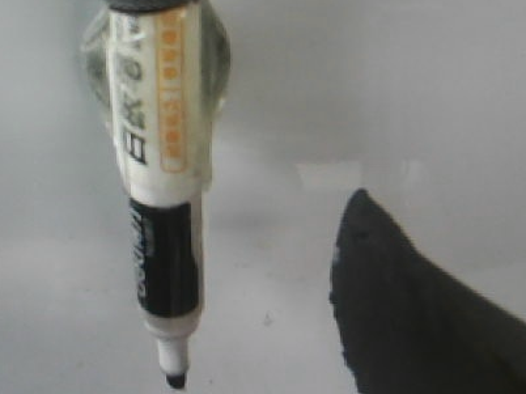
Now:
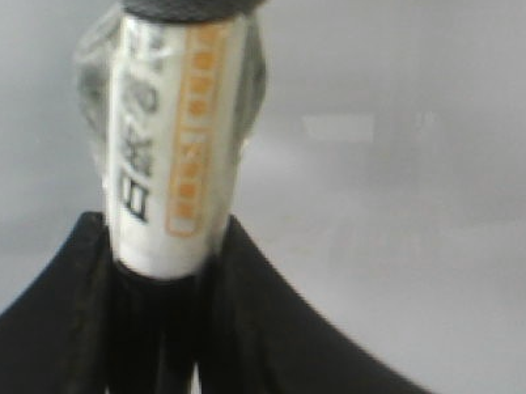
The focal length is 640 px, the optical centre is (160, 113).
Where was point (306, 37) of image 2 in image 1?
[262, 83]
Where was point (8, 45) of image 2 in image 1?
[23, 88]
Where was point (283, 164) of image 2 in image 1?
[248, 188]
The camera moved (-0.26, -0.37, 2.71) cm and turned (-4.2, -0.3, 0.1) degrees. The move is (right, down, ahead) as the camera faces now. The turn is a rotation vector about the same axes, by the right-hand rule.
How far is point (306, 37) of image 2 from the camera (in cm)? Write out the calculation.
Match in image 1: (262, 83)
Lens distortion: small
Without the rotation = (262, 83) rotated by (4.2, 0.3, -0.1) degrees = (266, 36)
Shift in x = 266 - 306 = -40 px
Pixels from centre = 266 - 160 = 106 px
Depth = (focal length * move right - pixels from centre * move ahead) / shift = (640 * (-0.26) - 106 * 2.71) / (-40) = (-166.4 - 287.26) / (-40) = -453.66 / (-40) = 11.3 cm
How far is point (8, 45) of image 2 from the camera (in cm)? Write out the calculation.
Match in image 1: (23, 88)
Lens distortion: small
Without the rotation = (23, 88) rotated by (4.2, 0.3, -0.1) degrees = (26, 41)
Shift in x = 26 - 8 = 18 px
Pixels from centre = 26 - 160 = -134 px
Depth = (focal length * move right - pixels from centre * move ahead) / shift = (640 * (-0.26) - (-134) * 2.71) / 18 = (-166.4 - (-363.14)) / 18 = 196.74 / 18 = 10.9 cm
